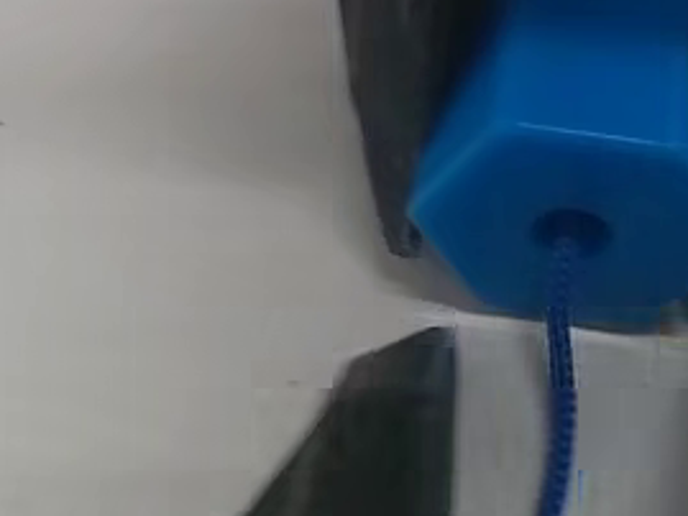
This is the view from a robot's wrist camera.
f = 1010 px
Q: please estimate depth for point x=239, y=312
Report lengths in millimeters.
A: 110 millimeters
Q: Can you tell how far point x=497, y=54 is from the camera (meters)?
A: 0.092 meters
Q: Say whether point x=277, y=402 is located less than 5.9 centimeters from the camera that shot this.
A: nope
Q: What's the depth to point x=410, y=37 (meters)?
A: 0.093 meters
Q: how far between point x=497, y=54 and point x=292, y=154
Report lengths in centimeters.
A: 3.6 centimeters
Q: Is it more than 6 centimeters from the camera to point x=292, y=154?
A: yep
